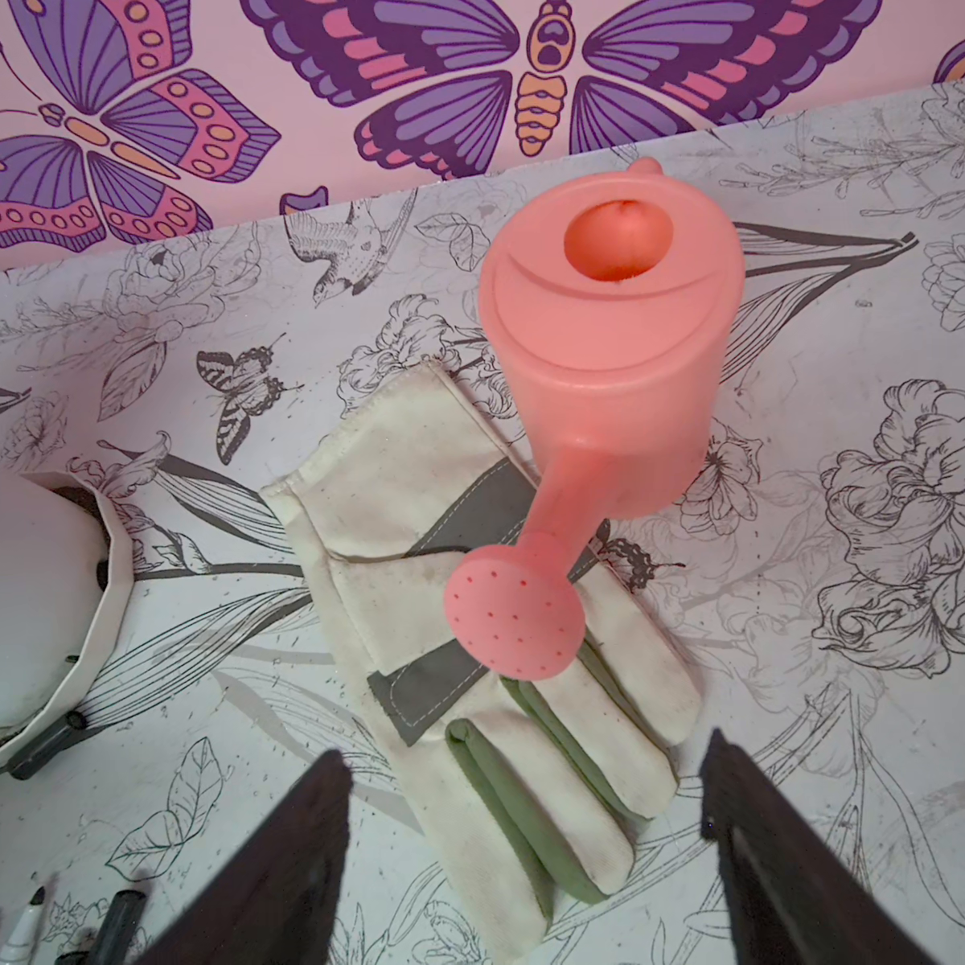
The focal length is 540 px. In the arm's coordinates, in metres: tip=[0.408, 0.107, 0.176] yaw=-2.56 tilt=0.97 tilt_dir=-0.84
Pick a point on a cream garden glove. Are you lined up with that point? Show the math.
Cream garden glove: pixel (441, 787)
Going straight down, the gripper lands at: (601, 775)
Gap right in the picture ≈ -0.071 m
Gap up in the picture ≈ -0.004 m
Picture right, in the arm's axes = (cos(yaw), sin(yaw)) = (cos(-2.56), sin(-2.56)) = (-0.836, -0.549)
Picture up, in the arm's axes = (-sin(yaw), cos(yaw)) = (0.549, -0.836)
Move = gap right × picture right + gap up × picture up = -0.071 × (-0.836, -0.549) + (-0.004) × (0.549, -0.836) = (0.057, 0.042) m
New position = tip + move = (0.408, 0.107) + (0.057, 0.042) = (0.465, 0.149) m
Distance to move = √(0.057² + 0.042²) = 0.071 m
Lined up (within 0.02 m)? 0.071 ≥ 0.02, so no
